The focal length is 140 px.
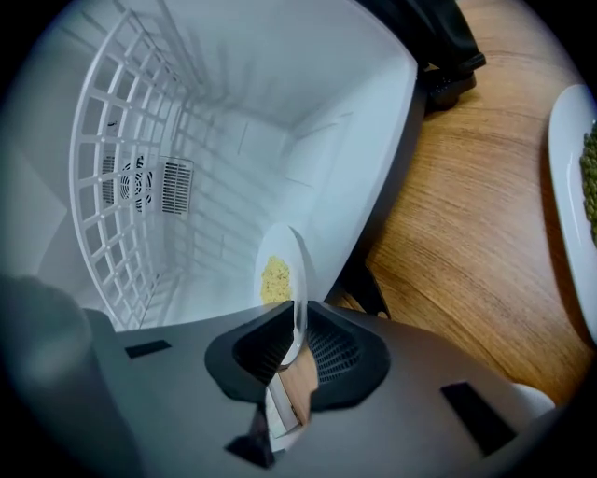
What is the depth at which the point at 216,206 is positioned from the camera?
0.769 ft

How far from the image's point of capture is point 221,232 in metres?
0.257

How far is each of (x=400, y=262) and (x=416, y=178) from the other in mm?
73

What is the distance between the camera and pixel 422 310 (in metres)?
0.079

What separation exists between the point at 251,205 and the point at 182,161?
0.147m

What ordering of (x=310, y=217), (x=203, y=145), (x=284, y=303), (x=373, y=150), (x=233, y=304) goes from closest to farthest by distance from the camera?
(x=373, y=150) → (x=284, y=303) → (x=310, y=217) → (x=203, y=145) → (x=233, y=304)

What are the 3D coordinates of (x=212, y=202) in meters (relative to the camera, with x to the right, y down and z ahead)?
(-0.155, -0.060, 0.228)

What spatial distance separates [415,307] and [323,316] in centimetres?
7.4

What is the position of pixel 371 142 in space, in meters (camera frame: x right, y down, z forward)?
(0.049, -0.062, 0.078)

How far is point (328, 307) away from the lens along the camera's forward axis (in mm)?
97

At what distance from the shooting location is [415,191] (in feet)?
0.314

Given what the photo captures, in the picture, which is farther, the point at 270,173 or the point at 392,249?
the point at 270,173

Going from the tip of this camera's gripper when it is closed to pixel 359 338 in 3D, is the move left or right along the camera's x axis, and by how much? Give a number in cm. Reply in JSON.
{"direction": "right", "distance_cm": 3.9}

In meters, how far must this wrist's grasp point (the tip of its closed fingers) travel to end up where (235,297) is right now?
0.207

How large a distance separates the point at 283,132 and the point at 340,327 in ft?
0.912

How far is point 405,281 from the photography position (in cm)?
9.6

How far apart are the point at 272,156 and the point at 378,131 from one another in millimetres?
196

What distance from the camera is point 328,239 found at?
10.8 centimetres

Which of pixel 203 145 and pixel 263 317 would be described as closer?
pixel 263 317

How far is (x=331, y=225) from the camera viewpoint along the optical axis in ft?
0.349

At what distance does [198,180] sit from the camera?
204 mm

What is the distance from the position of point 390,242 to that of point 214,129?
0.289m

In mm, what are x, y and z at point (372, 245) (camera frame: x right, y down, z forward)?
(73, 9, 128)

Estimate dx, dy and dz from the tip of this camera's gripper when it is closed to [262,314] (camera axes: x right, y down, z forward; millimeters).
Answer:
(-16, -2, -24)

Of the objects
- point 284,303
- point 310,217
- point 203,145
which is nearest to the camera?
point 284,303

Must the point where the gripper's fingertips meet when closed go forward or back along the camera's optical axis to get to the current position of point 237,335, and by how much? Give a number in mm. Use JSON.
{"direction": "back", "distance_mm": 48}

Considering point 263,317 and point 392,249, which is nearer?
point 263,317
